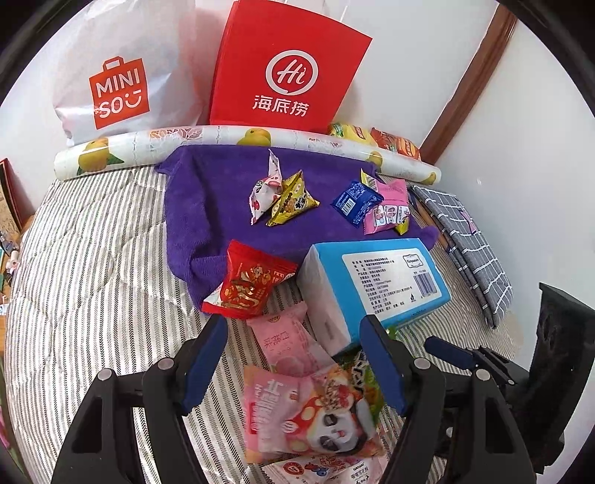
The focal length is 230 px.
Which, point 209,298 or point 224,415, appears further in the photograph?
point 209,298

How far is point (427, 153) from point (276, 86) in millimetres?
606

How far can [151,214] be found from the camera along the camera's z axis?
0.228 m

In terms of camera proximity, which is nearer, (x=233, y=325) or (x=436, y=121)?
(x=233, y=325)

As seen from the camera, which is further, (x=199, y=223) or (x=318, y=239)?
(x=318, y=239)

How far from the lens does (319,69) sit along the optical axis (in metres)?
0.275

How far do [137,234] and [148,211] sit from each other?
3.7cm

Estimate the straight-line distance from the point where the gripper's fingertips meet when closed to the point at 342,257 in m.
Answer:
0.080

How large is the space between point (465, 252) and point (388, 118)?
433 millimetres

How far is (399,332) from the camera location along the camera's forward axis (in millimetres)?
233

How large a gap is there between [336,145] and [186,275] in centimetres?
33.4

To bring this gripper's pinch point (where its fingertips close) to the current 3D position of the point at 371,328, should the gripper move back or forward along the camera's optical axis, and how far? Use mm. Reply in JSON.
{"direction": "back", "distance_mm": 32}

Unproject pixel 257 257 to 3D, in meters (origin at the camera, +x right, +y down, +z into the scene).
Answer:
(-0.026, -0.001, 0.164)

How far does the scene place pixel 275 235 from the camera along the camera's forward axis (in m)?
0.259

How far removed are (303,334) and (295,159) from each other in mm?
275

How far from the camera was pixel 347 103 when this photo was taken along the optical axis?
1.500ft

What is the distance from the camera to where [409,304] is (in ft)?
0.601

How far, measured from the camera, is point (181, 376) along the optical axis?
6.5cm

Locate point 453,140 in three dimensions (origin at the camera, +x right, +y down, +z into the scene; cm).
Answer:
(53.9, -39.4, 55.0)

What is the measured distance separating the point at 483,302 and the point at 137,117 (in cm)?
63.4

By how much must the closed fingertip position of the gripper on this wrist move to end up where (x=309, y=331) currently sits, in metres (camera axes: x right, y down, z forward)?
(0.015, 0.033, 0.074)

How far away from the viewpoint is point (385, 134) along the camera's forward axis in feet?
1.703

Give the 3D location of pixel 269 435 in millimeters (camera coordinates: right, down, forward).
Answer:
(-15, 106, 107)

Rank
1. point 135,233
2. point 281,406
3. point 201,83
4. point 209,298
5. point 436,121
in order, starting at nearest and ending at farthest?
point 281,406 < point 209,298 < point 135,233 < point 201,83 < point 436,121

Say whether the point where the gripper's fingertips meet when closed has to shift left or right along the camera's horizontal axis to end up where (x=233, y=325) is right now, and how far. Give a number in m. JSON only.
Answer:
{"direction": "left", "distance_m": 0.052}

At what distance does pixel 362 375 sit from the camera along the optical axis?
13.5cm

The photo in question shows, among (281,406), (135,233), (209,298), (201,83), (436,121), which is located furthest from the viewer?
(436,121)
